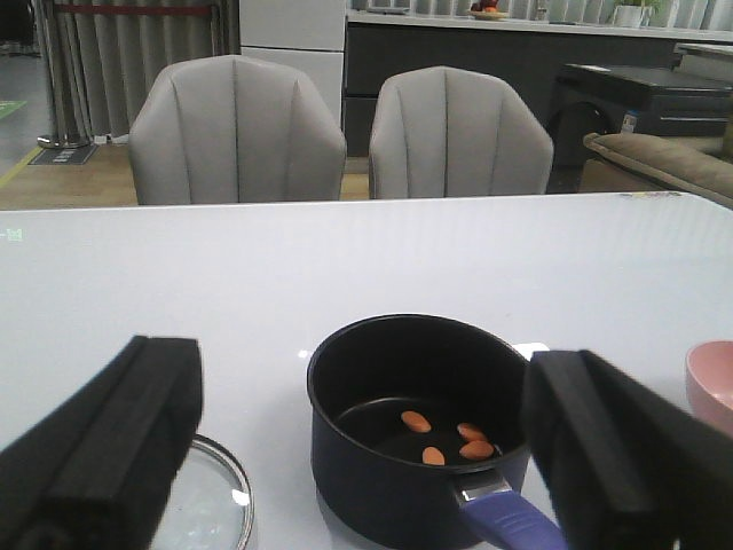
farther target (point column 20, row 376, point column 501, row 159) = point column 501, row 159
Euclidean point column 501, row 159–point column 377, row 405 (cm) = 106.0
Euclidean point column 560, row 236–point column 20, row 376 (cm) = 72.3
